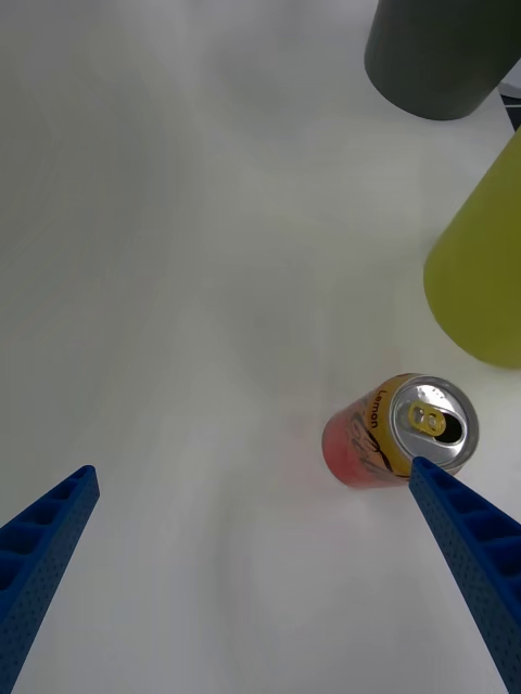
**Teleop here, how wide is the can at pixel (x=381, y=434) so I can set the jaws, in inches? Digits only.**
2

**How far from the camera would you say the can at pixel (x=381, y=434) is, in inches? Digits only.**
9

